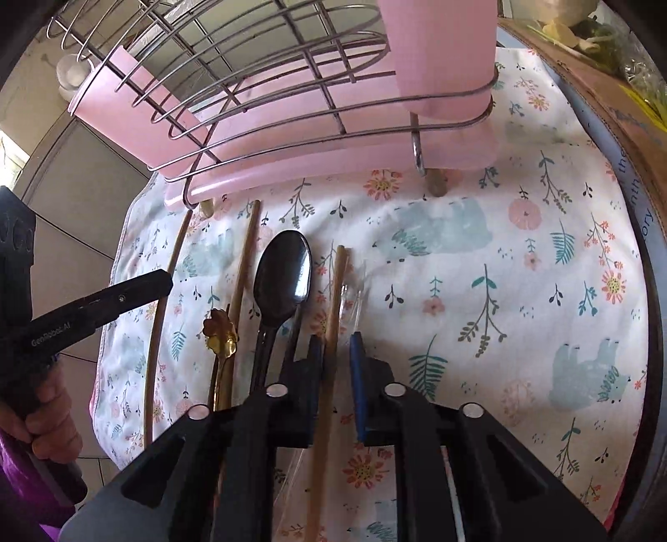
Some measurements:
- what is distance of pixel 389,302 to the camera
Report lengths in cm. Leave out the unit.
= 13
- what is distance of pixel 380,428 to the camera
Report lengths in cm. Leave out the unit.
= 7
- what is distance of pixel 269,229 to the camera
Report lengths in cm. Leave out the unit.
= 17
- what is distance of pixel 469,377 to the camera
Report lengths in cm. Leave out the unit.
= 10
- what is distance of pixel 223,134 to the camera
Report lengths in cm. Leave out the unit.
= 17
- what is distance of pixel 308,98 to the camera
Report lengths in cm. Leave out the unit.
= 15
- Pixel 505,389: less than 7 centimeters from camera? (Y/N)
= N.
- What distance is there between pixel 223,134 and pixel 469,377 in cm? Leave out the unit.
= 24
